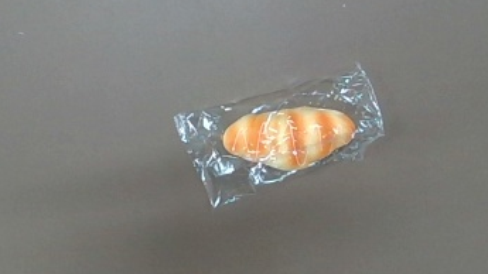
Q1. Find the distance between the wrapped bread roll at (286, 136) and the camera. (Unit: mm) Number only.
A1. 557

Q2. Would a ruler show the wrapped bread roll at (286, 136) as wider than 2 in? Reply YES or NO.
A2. YES

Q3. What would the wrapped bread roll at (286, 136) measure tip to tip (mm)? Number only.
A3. 134

